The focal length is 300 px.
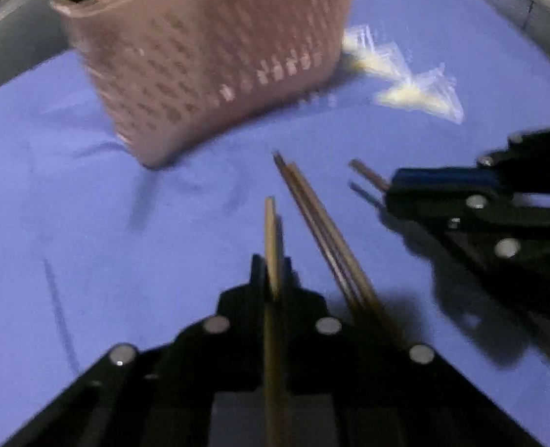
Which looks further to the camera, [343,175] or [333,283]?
[343,175]

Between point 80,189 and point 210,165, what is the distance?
0.083 meters

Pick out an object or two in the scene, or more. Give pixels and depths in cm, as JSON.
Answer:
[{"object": "pink perforated utensil basket", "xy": [216, 49], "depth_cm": 12.1}, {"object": "light wooden chopstick", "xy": [271, 230], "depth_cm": 14.1}, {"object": "blue cloth", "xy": [20, 206], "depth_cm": 14.5}]

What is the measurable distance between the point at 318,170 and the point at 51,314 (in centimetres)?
17.0

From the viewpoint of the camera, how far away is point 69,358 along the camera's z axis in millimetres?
115

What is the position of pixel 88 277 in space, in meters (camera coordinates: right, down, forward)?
(-0.096, 0.030, 0.134)

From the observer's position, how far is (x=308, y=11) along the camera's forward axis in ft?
0.429

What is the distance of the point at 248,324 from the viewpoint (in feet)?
0.275

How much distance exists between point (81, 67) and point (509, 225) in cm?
32.0

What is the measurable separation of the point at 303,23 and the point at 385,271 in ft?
0.457

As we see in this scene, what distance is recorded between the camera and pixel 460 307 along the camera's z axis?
14.0cm

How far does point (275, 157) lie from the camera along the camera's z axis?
16.8cm

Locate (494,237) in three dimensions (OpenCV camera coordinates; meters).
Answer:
(0.075, 0.007, 0.084)

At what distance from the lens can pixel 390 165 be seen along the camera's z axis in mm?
172

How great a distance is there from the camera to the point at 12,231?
13.8 centimetres

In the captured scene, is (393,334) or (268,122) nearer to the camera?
(393,334)

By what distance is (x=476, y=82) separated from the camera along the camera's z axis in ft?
0.729

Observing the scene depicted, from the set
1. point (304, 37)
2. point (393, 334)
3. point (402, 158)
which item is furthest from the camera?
point (402, 158)
